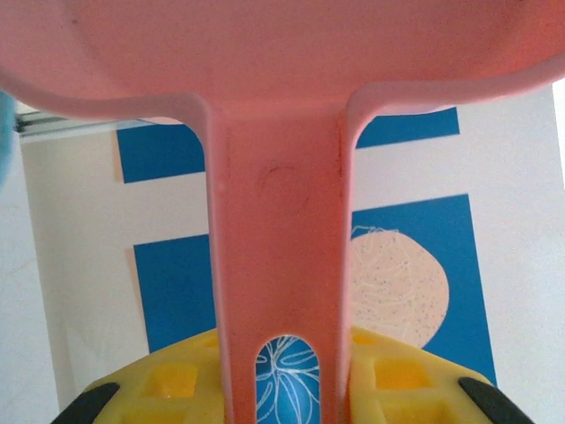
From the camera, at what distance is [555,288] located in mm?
649

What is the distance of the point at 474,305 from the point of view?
0.644 m

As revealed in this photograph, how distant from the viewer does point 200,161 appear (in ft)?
2.092

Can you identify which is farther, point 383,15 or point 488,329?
point 488,329

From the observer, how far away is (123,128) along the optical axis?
0.631 meters

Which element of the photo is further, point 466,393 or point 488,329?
point 488,329

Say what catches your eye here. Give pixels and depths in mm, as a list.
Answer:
- dustpan (282, 220): 71 mm

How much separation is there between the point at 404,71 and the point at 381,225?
0.570 metres

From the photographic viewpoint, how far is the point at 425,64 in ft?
0.303

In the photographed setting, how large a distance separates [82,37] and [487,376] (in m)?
0.781

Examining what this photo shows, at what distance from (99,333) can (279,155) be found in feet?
2.231

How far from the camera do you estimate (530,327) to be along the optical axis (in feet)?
2.124

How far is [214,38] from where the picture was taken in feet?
0.322

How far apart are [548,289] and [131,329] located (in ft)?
2.515

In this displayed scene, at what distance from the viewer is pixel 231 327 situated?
0.072m

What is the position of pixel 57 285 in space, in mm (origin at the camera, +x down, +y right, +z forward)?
(130, -397, 617)

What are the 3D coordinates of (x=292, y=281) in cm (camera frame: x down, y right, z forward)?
(1.4, 0.2, 7.2)

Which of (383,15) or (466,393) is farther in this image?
(383,15)
